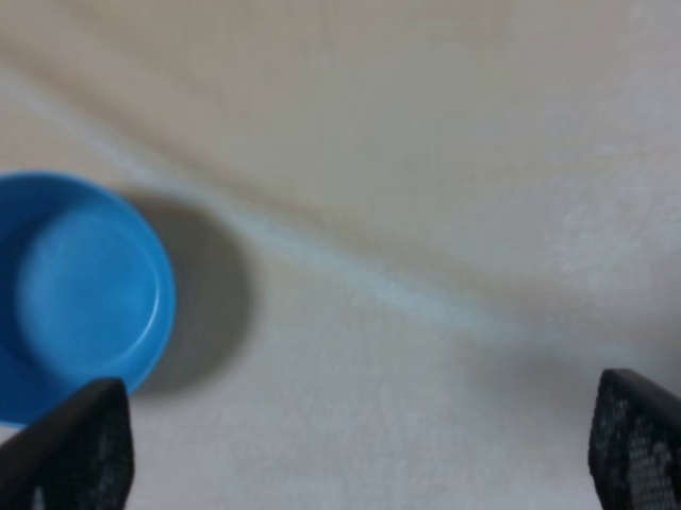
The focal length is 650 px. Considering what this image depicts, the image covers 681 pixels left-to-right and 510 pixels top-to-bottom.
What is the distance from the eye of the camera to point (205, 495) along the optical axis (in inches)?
13.74

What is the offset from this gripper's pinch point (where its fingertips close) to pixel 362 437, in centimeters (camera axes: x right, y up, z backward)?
(0.8, -7.1, -24.0)

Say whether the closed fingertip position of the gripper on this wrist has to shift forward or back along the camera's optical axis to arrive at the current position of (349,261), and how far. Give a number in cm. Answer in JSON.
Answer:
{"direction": "forward", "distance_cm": 24.0}

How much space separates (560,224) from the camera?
1.240ft

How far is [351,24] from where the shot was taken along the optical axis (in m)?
0.364

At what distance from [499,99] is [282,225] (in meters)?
0.145

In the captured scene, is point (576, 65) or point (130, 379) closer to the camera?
point (130, 379)

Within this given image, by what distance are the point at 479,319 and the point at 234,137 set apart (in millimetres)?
171

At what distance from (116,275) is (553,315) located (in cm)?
24.4

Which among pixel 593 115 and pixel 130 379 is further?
pixel 593 115

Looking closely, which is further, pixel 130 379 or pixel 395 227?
pixel 395 227

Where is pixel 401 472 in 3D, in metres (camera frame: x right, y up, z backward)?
(0.033, -0.121, -0.363)

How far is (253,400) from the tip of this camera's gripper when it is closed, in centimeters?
24.2

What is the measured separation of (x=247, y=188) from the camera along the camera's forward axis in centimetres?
35.4

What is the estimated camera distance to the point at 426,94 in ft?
1.209

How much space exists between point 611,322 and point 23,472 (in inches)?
14.03

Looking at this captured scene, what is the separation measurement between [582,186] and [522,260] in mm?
57

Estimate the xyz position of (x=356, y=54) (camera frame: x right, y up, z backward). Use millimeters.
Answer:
(8, 113, -364)

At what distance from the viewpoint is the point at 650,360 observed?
1.262ft

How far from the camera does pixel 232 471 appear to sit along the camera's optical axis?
0.351 m

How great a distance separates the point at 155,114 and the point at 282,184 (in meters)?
0.076

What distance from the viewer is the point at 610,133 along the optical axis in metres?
0.383

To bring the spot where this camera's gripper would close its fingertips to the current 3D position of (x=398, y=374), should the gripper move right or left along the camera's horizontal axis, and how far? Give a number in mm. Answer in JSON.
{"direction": "right", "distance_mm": 29}

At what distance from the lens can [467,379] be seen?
0.369 metres

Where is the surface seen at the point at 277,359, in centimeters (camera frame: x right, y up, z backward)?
(-3.6, -5.7, -35.4)
